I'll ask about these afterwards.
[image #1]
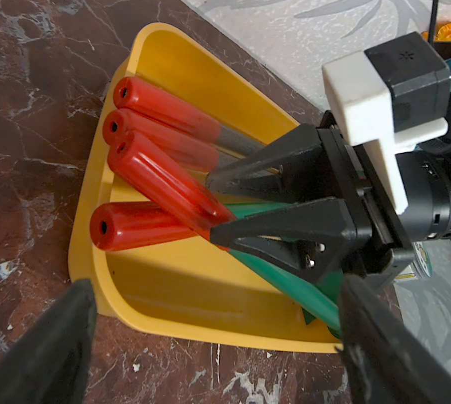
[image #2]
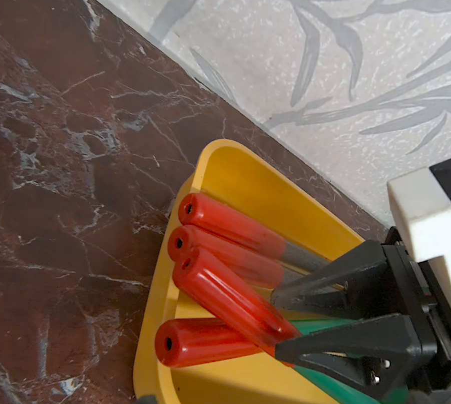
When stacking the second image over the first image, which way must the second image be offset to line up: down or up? Up.
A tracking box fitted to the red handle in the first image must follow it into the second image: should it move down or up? Down.
